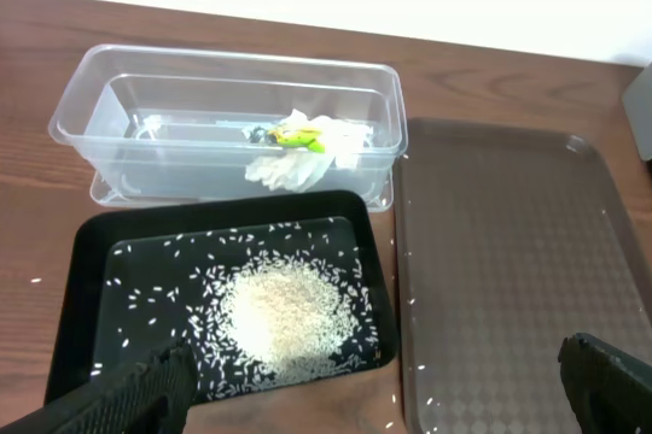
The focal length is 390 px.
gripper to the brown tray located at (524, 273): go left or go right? Right
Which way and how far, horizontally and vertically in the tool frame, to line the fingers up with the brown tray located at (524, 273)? Right: 16.8cm, then down: 17.8cm
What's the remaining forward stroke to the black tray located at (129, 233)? 27.0cm
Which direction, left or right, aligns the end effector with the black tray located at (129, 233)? Left
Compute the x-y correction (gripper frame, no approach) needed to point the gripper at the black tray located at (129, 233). Left: 24.5cm, then down: 11.2cm
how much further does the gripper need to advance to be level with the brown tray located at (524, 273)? 29.9cm
